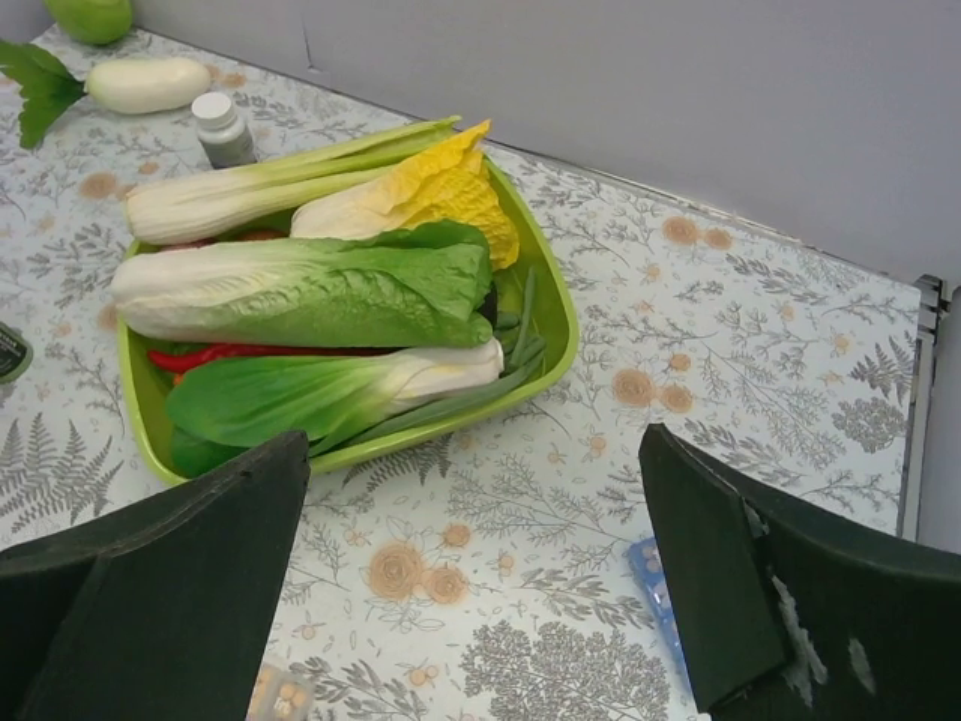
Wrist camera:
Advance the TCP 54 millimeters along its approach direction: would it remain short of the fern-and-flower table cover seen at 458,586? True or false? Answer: True
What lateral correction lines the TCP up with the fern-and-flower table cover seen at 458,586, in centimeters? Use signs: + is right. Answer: -1.7
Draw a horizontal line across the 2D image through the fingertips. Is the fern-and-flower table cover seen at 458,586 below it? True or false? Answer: True
